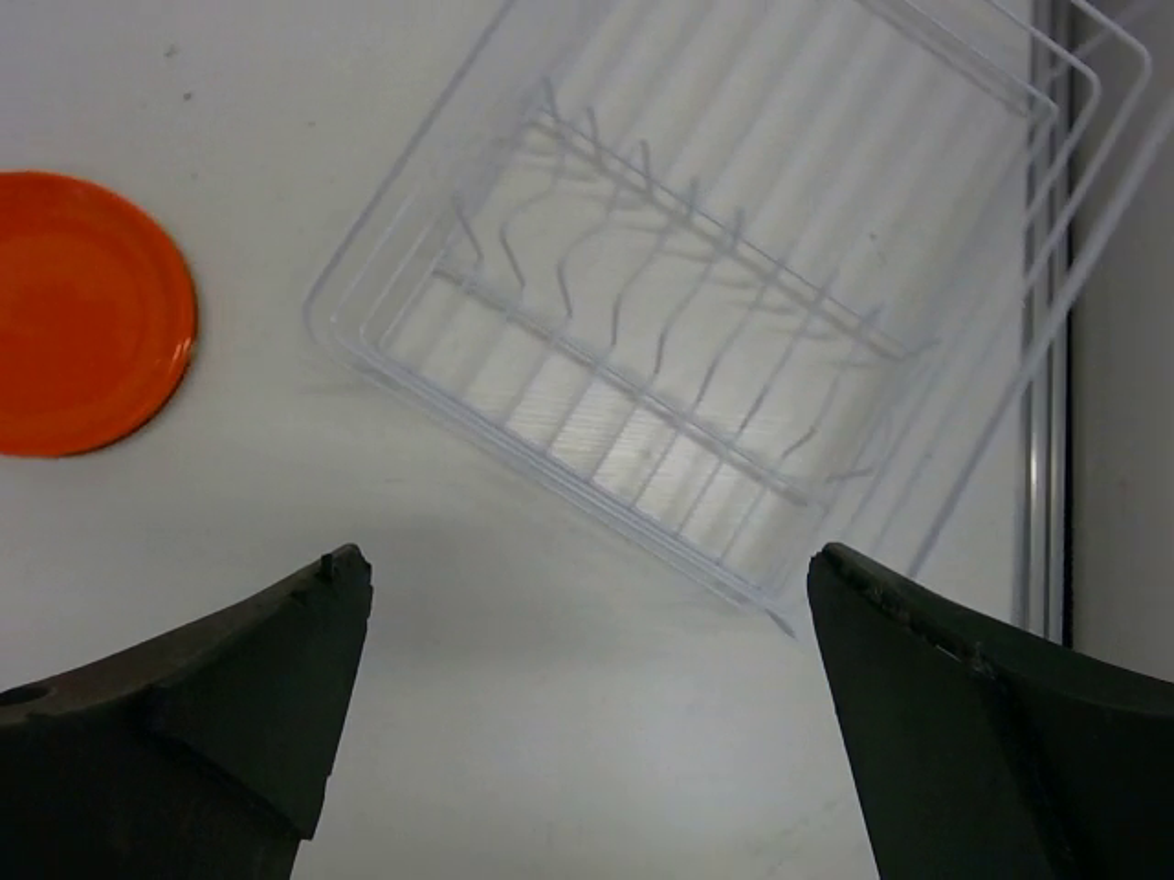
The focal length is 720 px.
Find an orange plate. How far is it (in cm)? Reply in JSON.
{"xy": [96, 283], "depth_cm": 39.8}
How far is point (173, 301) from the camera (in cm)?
40.0
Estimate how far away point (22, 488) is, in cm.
39.5
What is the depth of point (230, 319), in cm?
41.3
